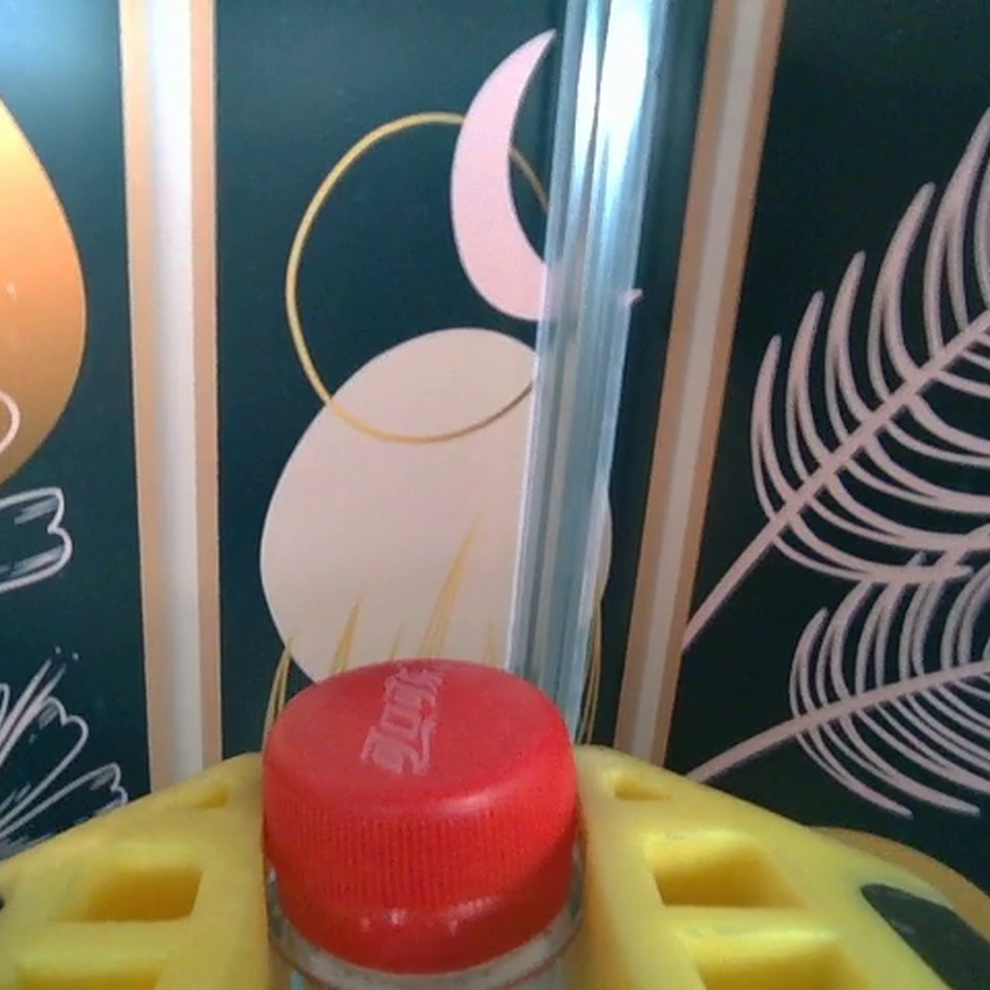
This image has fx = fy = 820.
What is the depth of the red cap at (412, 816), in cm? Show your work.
Physical size ≈ 3.3 cm
Opposite edges: (265, 816), (576, 816)
Size in the image = 576 - 265 = 311 px
Depth = focal length · physical size / size in the image = 820 · 3.3 / 311 = 8.7 cm
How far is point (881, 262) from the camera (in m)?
0.368
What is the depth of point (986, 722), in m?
0.352
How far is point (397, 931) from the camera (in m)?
0.078
